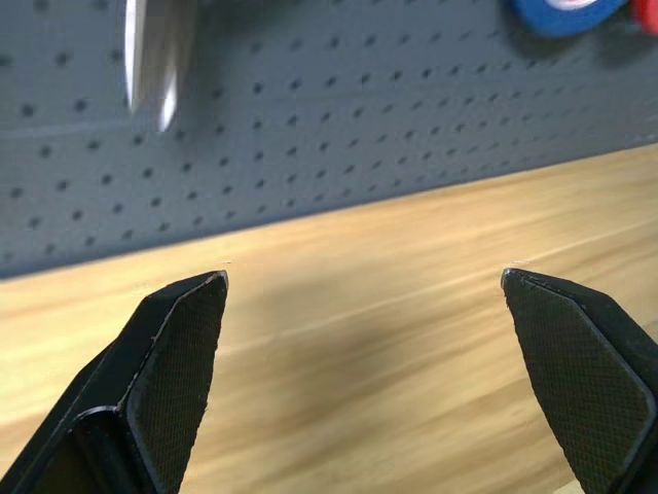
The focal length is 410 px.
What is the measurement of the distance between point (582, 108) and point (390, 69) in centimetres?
23.6

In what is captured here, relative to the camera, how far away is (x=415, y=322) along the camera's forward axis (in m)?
0.285

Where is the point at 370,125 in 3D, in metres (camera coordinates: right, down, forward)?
(0.033, -0.096, 0.316)

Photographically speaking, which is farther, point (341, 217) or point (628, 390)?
point (341, 217)

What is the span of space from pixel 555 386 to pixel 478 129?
32.6 centimetres

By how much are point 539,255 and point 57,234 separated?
1.235 ft

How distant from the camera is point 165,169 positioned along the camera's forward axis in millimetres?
281

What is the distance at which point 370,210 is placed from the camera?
13.95 inches

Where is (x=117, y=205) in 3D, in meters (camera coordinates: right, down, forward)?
(-0.151, -0.031, 0.288)

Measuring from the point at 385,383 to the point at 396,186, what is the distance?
193 mm

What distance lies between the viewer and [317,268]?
1.005ft

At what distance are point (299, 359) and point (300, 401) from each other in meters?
0.027

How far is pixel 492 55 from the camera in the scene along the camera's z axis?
1.004ft

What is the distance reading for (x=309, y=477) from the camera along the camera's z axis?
0.697 feet

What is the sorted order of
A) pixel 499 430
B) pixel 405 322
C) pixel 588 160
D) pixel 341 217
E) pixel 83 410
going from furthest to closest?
pixel 588 160 > pixel 341 217 > pixel 405 322 > pixel 499 430 > pixel 83 410

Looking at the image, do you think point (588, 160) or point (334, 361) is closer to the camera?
point (334, 361)

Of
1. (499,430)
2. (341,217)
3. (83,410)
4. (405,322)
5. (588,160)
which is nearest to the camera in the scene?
(83,410)

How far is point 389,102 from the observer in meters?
0.306

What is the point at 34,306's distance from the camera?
260 mm

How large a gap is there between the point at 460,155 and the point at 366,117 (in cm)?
12.0

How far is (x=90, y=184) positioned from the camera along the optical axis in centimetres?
26.9

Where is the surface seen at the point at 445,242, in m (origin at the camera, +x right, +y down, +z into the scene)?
(0.098, -0.005, 0.339)

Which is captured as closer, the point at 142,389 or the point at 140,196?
the point at 142,389
